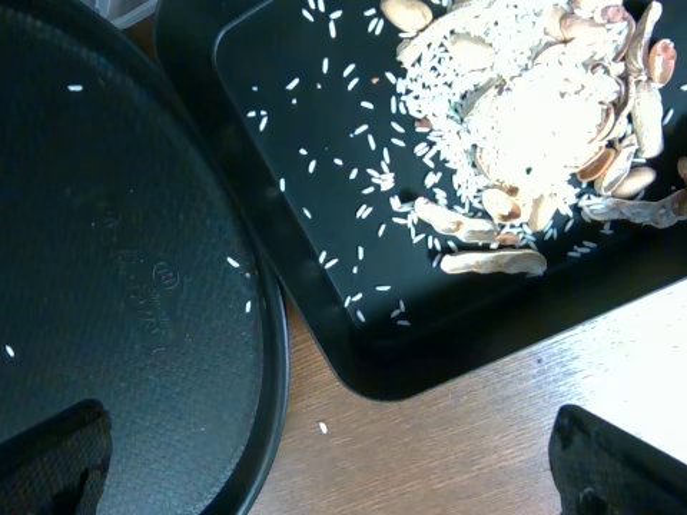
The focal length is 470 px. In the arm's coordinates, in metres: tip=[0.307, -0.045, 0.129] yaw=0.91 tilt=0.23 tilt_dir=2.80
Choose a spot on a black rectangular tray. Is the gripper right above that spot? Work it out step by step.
Black rectangular tray: pixel (238, 47)
Spot straight below the gripper: (349, 271)
Offset right in the image ≈ -0.051 m
Offset up in the image ≈ 0.103 m
Image right, in the arm's axes = (cos(yaw), sin(yaw)) = (cos(0.91), sin(0.91)) = (0.614, 0.790)
Image up, in the arm's axes = (-sin(yaw), cos(yaw)) = (-0.790, 0.614)
Move = offset right × image right + offset up × image up = -0.051 × (0.614, 0.790) + 0.103 × (-0.790, 0.614) = (-0.113, 0.023) m
New position = tip + move = (0.307, -0.045) + (-0.113, 0.023) = (0.194, -0.022) m
Length of the move = √((-0.113)² + 0.023²) = 0.115 m
Lined up (within 0.02 m)? 0.115 ≥ 0.02, so no
